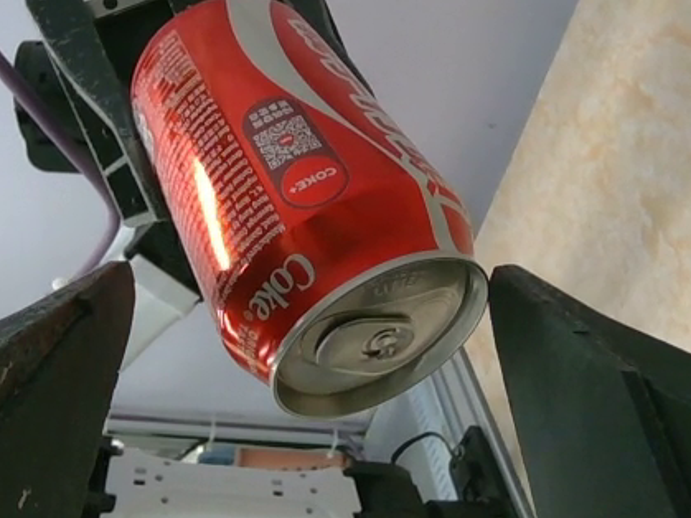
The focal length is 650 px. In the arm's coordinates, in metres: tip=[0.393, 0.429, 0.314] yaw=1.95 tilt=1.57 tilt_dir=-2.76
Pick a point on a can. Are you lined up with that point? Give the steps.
Can: at (327, 240)
Spot straight below the gripper: (313, 268)
Gap right in the picture ≈ 0.022 m
Gap up in the picture ≈ -0.008 m (as if seen from straight overhead; perspective puts the point's pixel above the landing spot)
Picture right, in the arm's axes = (cos(yaw), sin(yaw)) = (cos(1.95), sin(1.95)) = (-0.370, 0.929)
Picture up, in the arm's axes = (-sin(yaw), cos(yaw)) = (-0.929, -0.370)
Move = gap right × picture right + gap up × picture up = 0.022 × (-0.370, 0.929) + (-0.008) × (-0.929, -0.370) = (-0.001, 0.023) m
Goal = tip + move = (0.393, 0.429) + (-0.001, 0.023) = (0.392, 0.452) m
Length of the move = √((-0.001)² + 0.023²) = 0.023 m
Lined up (within 0.02 m)? 0.023 ≥ 0.02, so no
